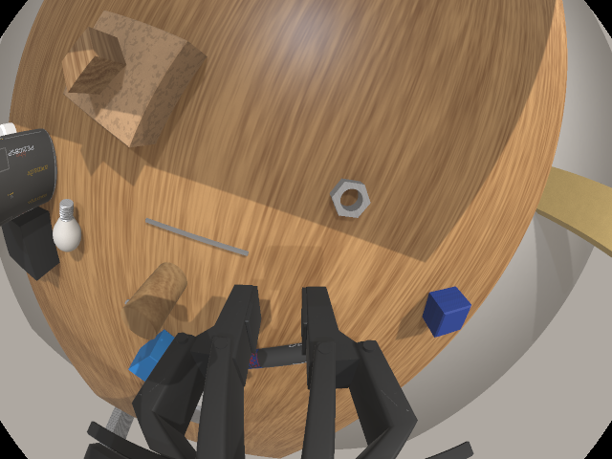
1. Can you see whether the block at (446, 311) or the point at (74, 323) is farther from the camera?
the point at (74, 323)
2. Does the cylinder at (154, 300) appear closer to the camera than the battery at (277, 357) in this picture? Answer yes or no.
yes
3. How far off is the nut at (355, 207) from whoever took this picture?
12.6 centimetres
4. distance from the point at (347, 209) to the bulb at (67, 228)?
21.8 centimetres
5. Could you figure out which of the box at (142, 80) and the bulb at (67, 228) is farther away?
the bulb
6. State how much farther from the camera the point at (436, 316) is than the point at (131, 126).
6.5 centimetres
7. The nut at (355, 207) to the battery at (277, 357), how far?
13.4 centimetres
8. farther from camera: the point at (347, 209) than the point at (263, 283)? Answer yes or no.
no
